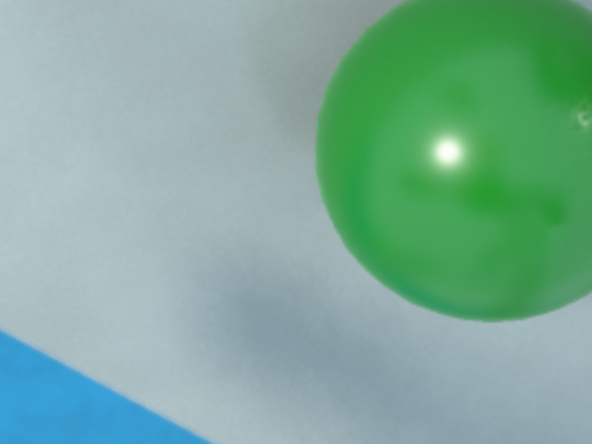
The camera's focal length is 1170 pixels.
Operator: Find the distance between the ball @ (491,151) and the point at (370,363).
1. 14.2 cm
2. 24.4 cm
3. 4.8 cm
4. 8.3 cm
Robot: 4
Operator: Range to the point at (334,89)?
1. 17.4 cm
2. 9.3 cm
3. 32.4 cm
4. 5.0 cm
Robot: 1
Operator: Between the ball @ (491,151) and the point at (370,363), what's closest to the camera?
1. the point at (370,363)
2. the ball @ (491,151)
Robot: 2
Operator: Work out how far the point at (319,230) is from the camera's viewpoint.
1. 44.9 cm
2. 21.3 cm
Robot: 2
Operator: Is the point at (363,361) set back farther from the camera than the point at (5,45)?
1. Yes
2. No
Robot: 1
